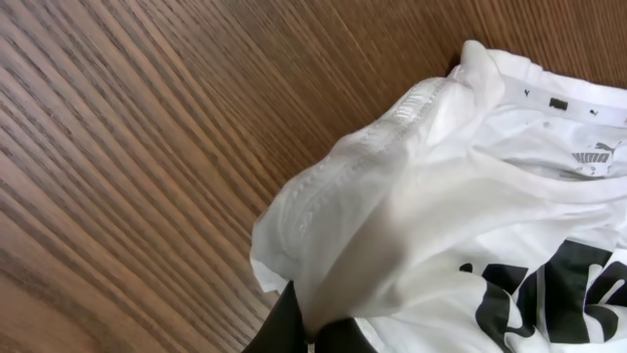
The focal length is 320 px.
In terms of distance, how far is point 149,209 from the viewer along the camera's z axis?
0.477 feet

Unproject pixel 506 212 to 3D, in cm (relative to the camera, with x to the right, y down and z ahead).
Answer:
(9.9, 1.8, 16.3)

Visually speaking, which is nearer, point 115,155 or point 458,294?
point 115,155

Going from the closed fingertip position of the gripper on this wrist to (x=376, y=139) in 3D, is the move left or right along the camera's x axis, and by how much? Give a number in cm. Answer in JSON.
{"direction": "right", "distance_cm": 2.8}

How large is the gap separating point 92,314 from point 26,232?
5.0cm

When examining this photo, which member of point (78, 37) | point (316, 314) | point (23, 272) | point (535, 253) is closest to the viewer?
point (316, 314)

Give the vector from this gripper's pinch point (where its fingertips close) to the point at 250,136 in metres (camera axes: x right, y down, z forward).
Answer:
(-0.028, -0.052, 0.050)

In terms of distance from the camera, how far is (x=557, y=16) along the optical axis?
158 mm

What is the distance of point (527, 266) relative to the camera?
18.1cm

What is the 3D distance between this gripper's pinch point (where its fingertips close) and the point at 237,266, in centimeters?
8.1

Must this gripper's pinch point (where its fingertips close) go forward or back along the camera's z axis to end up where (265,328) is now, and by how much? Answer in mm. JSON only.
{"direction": "back", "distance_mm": 32}

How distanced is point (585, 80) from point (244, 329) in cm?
23.6

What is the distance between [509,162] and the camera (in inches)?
6.74

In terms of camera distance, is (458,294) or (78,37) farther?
(458,294)

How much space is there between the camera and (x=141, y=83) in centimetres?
12.8

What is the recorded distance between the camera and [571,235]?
0.599ft

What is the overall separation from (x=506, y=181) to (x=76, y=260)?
0.705ft

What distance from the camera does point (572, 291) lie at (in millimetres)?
185

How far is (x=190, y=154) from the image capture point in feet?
0.46

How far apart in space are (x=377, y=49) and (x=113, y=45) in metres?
0.11

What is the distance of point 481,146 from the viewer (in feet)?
0.53

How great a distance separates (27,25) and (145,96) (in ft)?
0.14

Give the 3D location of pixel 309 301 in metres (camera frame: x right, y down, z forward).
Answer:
(-0.001, 0.030, 0.077)

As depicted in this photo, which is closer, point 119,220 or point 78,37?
point 78,37

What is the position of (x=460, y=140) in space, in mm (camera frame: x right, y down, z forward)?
(70, -18, 152)

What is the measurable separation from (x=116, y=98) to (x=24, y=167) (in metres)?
0.05

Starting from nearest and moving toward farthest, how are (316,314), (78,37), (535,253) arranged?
(316,314)
(78,37)
(535,253)
